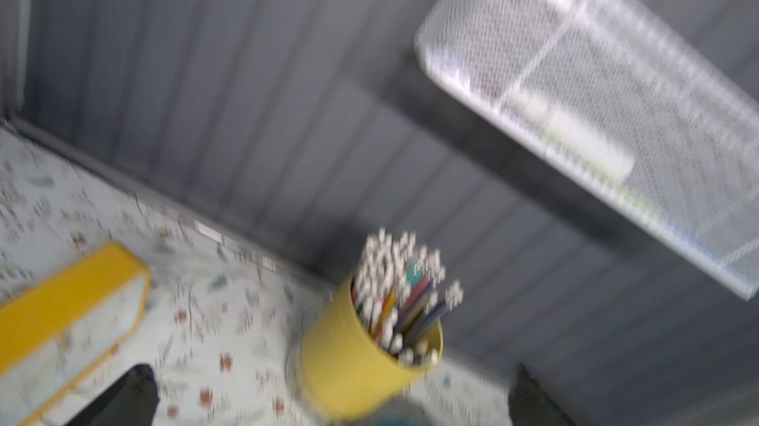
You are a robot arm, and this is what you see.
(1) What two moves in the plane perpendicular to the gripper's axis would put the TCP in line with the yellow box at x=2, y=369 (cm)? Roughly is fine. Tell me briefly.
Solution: The gripper should go 21 cm left and 12 cm down.
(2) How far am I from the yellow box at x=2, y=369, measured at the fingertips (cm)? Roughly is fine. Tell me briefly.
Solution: roughly 26 cm
